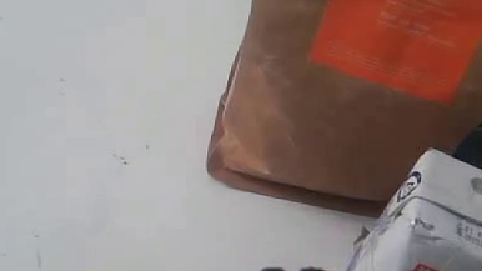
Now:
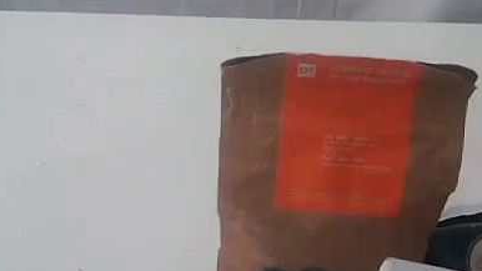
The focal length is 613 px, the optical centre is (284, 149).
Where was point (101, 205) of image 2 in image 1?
[97, 14]
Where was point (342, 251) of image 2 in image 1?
[370, 129]
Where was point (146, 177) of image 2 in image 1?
out of view
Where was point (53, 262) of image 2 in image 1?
[32, 65]
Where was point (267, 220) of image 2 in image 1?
[296, 73]
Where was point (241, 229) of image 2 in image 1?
[263, 76]
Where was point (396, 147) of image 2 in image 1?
[472, 22]
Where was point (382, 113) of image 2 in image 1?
out of view
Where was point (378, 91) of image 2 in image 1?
out of view
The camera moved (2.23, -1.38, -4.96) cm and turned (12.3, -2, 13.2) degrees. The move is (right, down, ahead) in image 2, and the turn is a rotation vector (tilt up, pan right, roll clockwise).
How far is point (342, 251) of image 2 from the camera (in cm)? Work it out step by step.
In image 1: (370, 129)
Lens distortion: small
Without the rotation = (370, 129) rotated by (-12.3, 2, -13.2) degrees = (401, 239)
Shift in x = 401 - 342 = 59 px
Pixels from centre = 401 - 284 = 117 px
Depth = (focal length * move right - pixels from centre * move ahead) / shift = (613 * 2.23 - 117 * (-4.96)) / 59 = (1366.99 - (-580.32)) / 59 = 1947.31 / 59 = 33.0 cm
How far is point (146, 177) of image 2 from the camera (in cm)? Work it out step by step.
In image 1: out of view, so can't triangulate
Depth by eye: about 48.1 cm
